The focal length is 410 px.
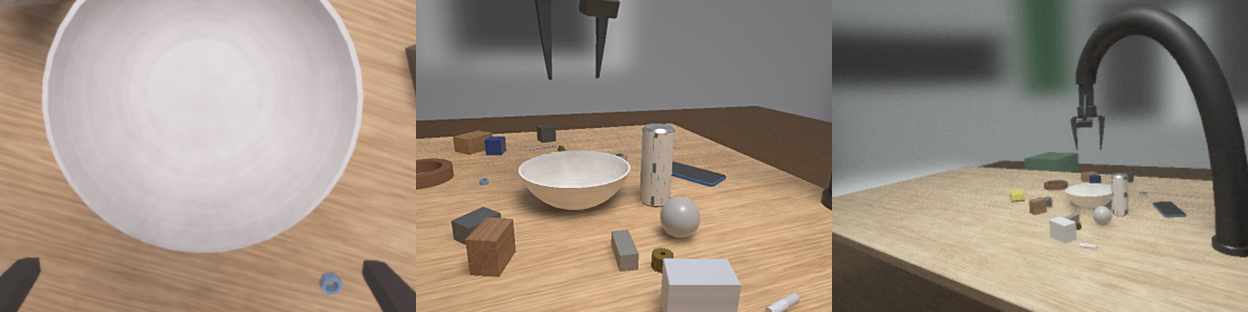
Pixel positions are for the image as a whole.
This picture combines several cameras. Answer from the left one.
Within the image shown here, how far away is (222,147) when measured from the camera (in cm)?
30.7

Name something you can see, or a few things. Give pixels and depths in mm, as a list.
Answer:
- bowl (202, 96): 293 mm
- nut (334, 285): 356 mm

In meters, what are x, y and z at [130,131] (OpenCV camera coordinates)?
(-0.055, -0.018, 0.294)

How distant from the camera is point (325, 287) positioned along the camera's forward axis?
349mm

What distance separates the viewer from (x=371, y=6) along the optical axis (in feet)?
0.905

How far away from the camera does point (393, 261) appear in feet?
1.152

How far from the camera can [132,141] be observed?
0.295m

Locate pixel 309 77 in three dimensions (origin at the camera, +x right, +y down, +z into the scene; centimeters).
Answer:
(6.7, -5.1, 26.7)

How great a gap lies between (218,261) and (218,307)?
1.89 inches

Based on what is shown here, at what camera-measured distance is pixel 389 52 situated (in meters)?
0.287

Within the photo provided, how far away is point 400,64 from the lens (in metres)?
0.290

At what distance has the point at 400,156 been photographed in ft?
1.038
